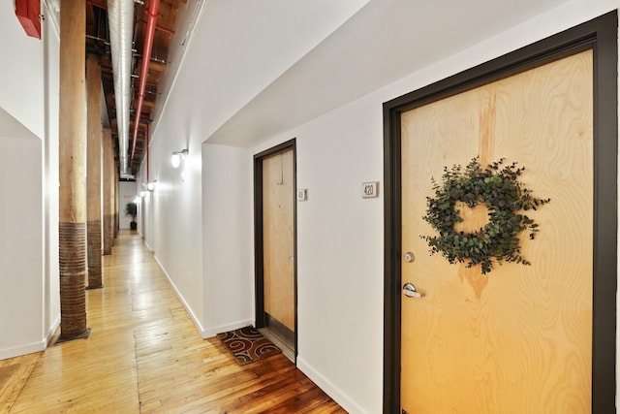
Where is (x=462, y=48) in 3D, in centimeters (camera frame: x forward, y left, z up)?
(132, -74, 76)

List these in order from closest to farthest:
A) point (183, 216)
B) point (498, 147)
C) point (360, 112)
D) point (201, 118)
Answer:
point (498, 147)
point (360, 112)
point (201, 118)
point (183, 216)

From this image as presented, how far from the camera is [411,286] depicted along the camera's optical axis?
1644 millimetres

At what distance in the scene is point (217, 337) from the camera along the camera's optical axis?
10.2ft

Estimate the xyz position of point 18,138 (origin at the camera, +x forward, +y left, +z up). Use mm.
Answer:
(2729, 2903, 686)

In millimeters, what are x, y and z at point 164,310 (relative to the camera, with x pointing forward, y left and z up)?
(3932, 2095, -1489)

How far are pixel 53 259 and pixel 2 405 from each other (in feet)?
5.33

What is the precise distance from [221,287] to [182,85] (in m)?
2.87

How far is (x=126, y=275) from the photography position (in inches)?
225

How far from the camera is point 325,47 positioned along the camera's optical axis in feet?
4.31

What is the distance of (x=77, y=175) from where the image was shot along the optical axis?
3.16 meters

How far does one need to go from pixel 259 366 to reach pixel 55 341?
7.72 ft

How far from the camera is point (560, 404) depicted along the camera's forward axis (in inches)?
43.6

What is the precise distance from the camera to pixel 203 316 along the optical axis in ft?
10.2

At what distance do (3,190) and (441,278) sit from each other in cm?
395

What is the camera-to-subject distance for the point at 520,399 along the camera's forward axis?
1211mm

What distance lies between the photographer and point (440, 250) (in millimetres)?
1472

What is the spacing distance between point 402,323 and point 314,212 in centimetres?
108

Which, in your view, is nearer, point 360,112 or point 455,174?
point 455,174

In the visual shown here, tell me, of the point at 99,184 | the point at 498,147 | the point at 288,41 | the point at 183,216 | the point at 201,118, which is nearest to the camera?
the point at 498,147

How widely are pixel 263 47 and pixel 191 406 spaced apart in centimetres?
259

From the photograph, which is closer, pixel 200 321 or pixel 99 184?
pixel 200 321

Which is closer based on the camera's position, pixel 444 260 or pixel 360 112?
pixel 444 260
